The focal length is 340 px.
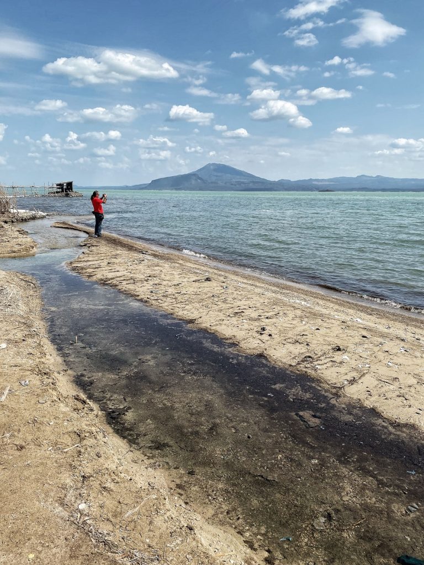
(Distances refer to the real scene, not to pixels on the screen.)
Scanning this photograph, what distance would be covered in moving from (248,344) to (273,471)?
137 inches

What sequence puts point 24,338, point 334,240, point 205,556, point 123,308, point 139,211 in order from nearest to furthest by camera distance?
point 205,556 < point 24,338 < point 123,308 < point 334,240 < point 139,211

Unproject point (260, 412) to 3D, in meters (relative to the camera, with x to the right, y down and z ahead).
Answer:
(0.73, 1.97, 5.17)

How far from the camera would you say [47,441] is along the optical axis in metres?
3.93

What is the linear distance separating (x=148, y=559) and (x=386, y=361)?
5590mm

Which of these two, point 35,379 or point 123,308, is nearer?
point 35,379

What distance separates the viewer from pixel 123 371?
6.17 m

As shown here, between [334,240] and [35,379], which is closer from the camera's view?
[35,379]

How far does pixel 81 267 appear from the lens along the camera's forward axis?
13.9 m

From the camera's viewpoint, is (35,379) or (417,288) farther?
(417,288)

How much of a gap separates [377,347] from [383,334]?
3.89 feet

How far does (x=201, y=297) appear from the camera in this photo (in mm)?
10391

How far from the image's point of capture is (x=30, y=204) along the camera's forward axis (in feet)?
187

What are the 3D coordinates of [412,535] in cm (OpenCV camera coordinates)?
(195, 246, 333)

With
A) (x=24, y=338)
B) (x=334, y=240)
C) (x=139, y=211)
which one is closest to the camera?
(x=24, y=338)

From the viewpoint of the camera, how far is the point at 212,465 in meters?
4.07

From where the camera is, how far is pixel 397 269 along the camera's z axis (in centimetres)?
1694

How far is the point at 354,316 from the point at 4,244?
17048 mm

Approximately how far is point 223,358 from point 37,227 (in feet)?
82.9

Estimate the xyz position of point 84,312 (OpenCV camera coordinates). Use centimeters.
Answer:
(-338, 80, 909)

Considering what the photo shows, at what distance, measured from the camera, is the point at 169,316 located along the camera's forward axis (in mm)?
9047

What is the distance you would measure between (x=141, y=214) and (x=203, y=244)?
83.0 feet

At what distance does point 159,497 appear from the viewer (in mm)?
3447
